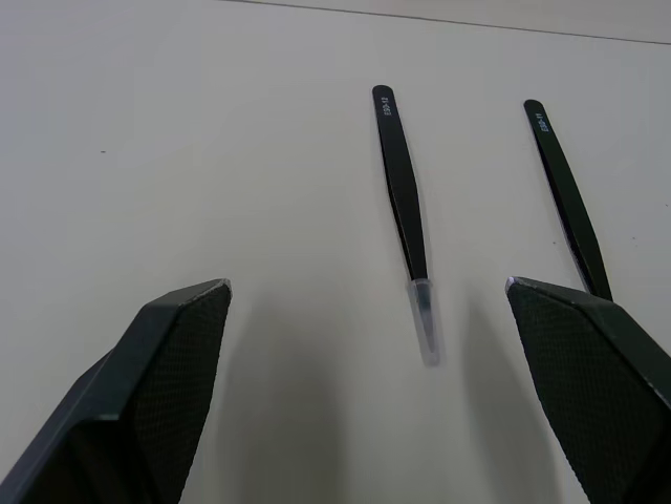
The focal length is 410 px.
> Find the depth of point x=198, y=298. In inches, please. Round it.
About 3 in
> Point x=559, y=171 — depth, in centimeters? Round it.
About 15 cm
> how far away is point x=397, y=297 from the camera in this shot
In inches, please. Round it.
About 5 in
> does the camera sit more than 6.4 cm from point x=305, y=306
Yes
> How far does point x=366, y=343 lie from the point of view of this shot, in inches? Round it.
About 4 in
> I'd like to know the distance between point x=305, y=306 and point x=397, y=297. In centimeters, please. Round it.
About 3 cm
